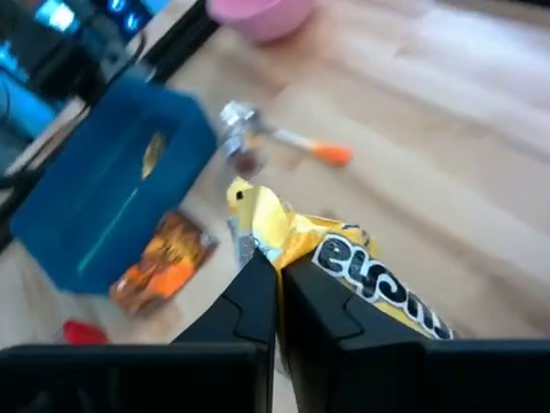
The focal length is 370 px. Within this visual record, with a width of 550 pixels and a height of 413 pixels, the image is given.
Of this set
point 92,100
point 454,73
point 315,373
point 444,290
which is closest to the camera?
point 315,373

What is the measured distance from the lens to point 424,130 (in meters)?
0.36

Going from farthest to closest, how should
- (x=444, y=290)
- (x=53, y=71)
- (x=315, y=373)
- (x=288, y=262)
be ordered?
(x=53, y=71), (x=444, y=290), (x=288, y=262), (x=315, y=373)

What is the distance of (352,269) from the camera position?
0.10 m

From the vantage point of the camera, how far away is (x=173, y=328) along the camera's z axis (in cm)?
37.1

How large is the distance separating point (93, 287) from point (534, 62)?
0.47 metres

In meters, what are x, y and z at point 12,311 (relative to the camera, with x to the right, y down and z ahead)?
(-0.363, 0.145, 0.486)

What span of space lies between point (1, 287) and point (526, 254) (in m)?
0.64

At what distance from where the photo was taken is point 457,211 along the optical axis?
1.025 feet

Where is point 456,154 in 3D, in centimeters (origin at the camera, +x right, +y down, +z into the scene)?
(15.7, -4.5, 33.4)

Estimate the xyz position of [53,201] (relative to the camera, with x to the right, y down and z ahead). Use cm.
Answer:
(-30.8, -0.7, 49.5)

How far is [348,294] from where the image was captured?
7.8cm

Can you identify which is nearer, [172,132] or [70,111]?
[172,132]

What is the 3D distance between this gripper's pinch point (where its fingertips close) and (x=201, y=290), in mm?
287

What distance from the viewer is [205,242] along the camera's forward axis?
396 millimetres

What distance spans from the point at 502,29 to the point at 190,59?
0.41 meters

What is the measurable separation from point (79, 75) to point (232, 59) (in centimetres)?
21.1

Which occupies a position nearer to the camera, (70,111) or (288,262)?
(288,262)

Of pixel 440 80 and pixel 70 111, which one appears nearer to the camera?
pixel 440 80

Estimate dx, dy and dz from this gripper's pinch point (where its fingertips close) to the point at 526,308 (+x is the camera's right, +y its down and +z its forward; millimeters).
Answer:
(169, 51, 157)

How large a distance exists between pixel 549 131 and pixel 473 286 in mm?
141

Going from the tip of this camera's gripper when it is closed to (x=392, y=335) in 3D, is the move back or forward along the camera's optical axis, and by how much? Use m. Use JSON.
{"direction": "back", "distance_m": 0.047}

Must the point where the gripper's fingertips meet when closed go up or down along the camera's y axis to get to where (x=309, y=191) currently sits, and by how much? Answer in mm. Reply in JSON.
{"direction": "up", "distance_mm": 34}

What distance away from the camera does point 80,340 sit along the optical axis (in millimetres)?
364

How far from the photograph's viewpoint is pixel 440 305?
28.7 cm

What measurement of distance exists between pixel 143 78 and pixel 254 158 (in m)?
0.28

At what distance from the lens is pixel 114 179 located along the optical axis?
0.52 metres
